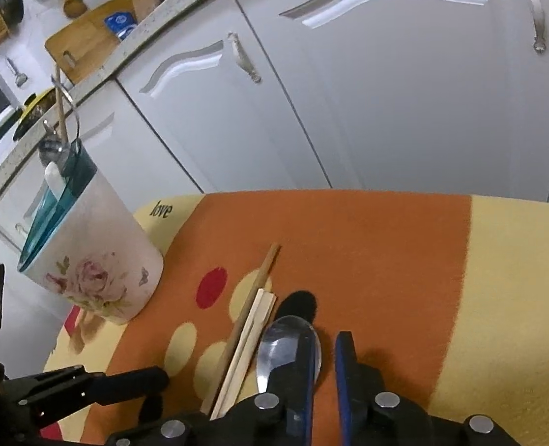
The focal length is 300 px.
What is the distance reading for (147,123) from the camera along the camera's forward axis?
2.541 ft

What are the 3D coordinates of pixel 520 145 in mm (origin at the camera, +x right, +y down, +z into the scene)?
(361, -135, 336)

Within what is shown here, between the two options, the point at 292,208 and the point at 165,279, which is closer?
the point at 292,208

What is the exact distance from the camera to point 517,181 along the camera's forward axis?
1.252 feet

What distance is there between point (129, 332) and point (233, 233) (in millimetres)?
135

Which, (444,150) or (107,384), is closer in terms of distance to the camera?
(107,384)

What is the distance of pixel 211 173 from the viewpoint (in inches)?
33.13

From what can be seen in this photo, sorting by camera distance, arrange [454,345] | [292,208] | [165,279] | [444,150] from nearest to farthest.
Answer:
[454,345], [292,208], [165,279], [444,150]

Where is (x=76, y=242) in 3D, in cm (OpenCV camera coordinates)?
(-15.4, 0.9, 19.8)

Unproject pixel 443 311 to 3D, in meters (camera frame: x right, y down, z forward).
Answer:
(0.084, 0.043, 0.130)

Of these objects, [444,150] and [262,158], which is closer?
[444,150]

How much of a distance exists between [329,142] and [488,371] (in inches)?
19.97

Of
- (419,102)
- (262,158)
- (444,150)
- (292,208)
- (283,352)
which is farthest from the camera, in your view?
(262,158)

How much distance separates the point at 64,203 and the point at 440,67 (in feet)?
1.473

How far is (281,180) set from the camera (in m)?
0.718

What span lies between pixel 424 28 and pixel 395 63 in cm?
7.2

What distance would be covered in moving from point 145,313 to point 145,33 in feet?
1.781

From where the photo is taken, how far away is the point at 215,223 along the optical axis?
0.931 ft

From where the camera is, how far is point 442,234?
6.28 inches

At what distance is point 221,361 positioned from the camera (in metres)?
0.172

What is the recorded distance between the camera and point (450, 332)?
121 mm

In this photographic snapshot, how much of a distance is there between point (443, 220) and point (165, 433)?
0.588 ft

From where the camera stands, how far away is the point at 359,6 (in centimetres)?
32.4
